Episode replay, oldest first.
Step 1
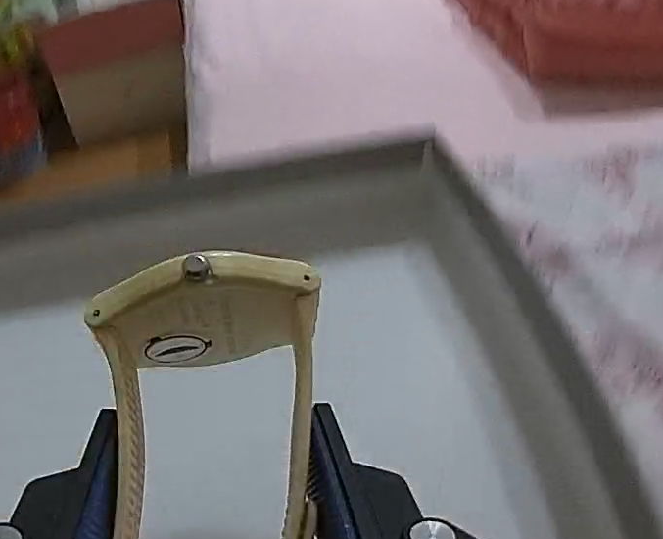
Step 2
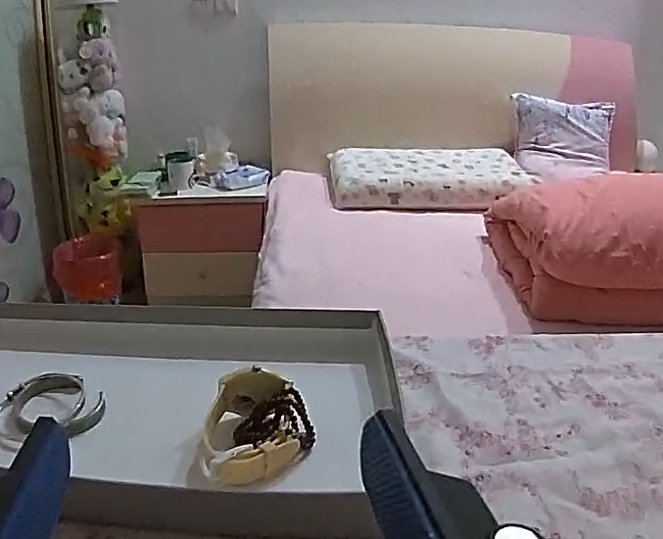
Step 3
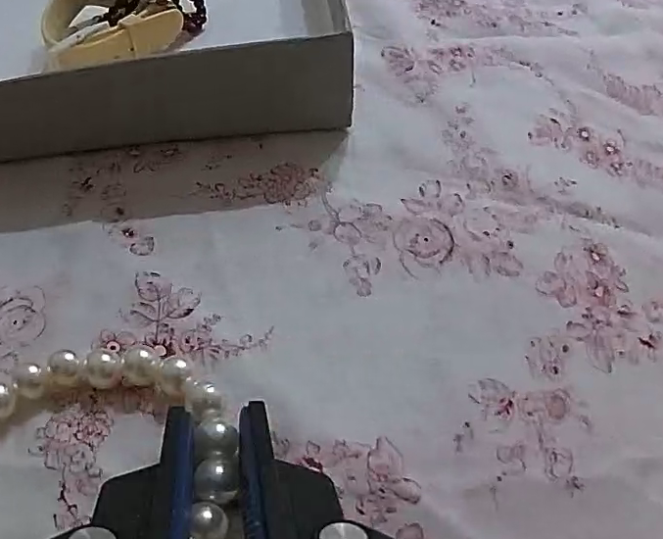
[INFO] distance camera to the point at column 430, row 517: 11.5cm
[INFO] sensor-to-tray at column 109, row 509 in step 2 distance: 27.2cm
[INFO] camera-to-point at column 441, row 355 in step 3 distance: 14.0cm
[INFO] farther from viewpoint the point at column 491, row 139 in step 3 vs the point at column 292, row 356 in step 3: The point at column 491, row 139 in step 3
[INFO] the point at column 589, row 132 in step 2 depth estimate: 209.5cm
